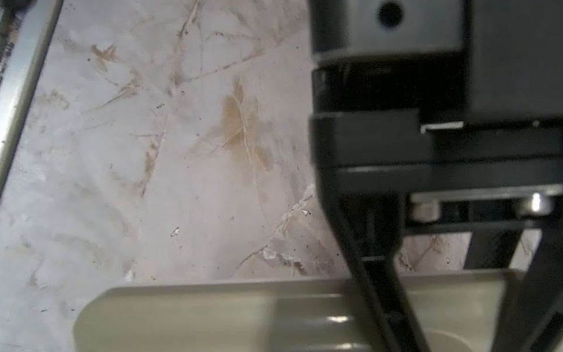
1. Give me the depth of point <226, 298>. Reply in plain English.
About 0.103 metres from the camera.
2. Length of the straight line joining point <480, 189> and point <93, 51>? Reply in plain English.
It comes to 0.228 metres.
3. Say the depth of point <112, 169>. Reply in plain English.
0.226 metres.
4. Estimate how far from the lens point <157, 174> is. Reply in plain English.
Roughly 0.233 metres.
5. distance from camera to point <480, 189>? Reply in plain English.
It's 0.065 metres away.
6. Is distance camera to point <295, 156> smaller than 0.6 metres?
Yes.
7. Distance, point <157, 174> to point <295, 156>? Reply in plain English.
~0.086 metres
